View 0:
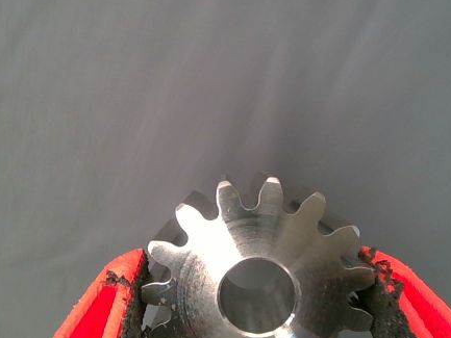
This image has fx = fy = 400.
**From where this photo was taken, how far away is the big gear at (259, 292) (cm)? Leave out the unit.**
8.6

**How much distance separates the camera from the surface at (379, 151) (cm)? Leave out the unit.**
23.3

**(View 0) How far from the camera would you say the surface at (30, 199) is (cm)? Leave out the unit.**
22.6

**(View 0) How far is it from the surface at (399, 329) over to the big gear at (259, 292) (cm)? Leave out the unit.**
2.8

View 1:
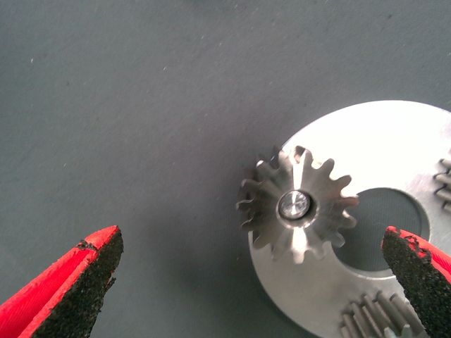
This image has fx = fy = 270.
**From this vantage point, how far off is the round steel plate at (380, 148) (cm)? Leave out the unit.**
12.7

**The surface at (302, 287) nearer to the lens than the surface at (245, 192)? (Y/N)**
N

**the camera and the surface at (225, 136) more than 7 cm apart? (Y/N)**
Y

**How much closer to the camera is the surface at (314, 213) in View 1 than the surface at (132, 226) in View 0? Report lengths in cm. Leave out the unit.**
12.8

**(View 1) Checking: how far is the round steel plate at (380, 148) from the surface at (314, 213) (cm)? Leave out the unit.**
5.1

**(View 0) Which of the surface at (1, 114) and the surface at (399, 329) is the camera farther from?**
surface at (1, 114)

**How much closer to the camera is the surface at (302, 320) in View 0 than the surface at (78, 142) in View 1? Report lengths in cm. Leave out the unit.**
6.5

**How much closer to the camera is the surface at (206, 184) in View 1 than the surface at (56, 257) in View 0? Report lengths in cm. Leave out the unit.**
9.0

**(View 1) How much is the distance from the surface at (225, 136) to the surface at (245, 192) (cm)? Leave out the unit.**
4.1

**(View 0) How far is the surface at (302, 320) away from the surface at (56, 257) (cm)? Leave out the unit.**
19.3

